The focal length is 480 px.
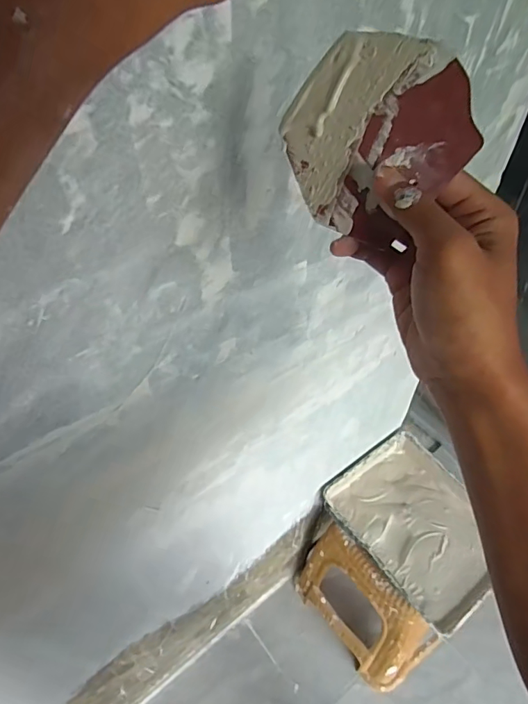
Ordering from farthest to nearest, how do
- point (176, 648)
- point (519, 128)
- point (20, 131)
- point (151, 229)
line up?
point (176, 648) → point (519, 128) → point (151, 229) → point (20, 131)

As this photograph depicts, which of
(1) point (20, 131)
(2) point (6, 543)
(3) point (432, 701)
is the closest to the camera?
(1) point (20, 131)

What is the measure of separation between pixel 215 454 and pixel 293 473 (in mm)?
292

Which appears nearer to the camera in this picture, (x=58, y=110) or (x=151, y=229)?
(x=58, y=110)

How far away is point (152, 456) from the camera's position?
1.802 feet

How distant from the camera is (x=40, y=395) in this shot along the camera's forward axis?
39.4cm

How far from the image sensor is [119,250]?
14.15 inches

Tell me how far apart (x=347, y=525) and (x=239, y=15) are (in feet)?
3.093

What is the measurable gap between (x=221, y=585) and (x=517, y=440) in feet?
3.086

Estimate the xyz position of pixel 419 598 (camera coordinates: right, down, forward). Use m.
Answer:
(0.300, 0.473, 0.924)

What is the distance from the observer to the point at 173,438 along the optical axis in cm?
55.5

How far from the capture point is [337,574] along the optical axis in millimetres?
1296

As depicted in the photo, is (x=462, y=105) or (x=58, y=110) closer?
(x=58, y=110)

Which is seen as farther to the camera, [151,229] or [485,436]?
[151,229]

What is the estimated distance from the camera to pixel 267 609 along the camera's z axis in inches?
54.21

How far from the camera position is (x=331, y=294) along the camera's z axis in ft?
1.915

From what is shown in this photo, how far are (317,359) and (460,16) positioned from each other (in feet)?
1.311

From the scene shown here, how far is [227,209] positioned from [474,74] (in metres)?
0.315

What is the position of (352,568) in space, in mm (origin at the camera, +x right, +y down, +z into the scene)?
(193, 473, 1047)

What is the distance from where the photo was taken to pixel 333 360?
27.04 inches

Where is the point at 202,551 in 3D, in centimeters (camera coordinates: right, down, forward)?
(-10.7, 34.7, 83.6)

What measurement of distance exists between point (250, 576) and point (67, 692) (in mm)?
442

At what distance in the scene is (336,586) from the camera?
1287 mm
